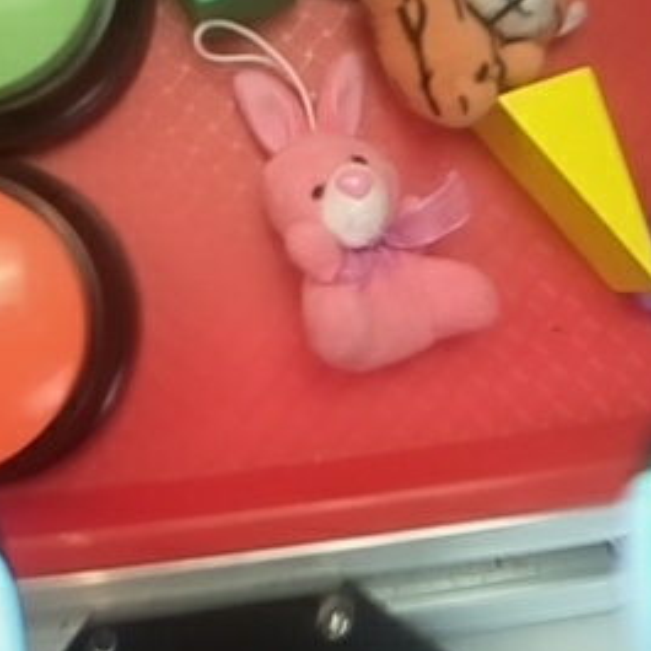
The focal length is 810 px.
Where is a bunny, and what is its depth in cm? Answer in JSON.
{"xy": [364, 234], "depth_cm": 19.3}
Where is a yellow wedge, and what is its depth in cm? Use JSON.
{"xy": [578, 168], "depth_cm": 20.2}
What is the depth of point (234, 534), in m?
0.212
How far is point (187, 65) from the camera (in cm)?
22.7
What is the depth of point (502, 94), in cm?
20.8
